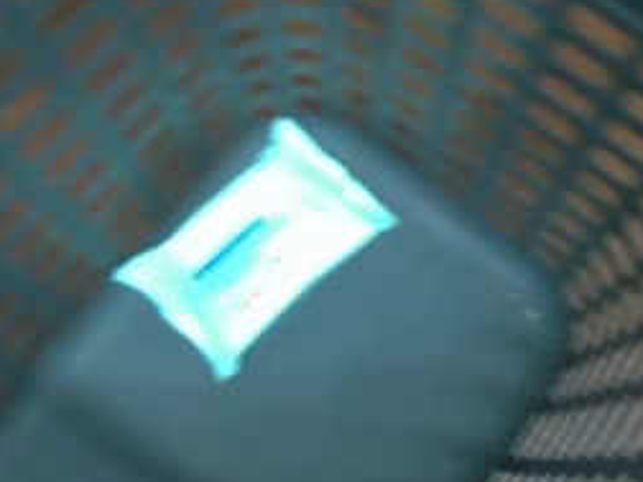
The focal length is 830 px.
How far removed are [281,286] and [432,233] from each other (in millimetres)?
93

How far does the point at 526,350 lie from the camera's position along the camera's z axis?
46.1 centimetres

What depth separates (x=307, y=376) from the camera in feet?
1.525

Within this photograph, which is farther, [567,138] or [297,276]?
[297,276]

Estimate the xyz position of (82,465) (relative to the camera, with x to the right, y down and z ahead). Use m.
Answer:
(-0.120, 0.117, 0.459)

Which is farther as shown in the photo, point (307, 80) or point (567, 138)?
point (307, 80)

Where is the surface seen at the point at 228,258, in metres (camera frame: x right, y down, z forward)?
(-0.047, 0.010, 0.468)

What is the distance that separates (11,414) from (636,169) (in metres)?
0.340

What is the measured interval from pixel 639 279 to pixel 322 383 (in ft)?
0.609

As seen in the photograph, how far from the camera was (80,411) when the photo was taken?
466 mm

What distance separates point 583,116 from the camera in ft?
1.099

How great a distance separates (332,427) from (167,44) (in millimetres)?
212

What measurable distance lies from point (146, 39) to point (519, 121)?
16.6 cm

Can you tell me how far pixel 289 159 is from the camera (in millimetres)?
489

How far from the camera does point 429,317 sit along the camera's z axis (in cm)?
47.2

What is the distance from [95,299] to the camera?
0.475 metres

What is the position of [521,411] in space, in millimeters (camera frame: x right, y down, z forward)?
(112, 96, 449)

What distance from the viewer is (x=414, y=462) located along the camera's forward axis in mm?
447

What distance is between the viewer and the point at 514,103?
36.5 centimetres

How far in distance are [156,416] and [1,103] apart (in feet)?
0.641
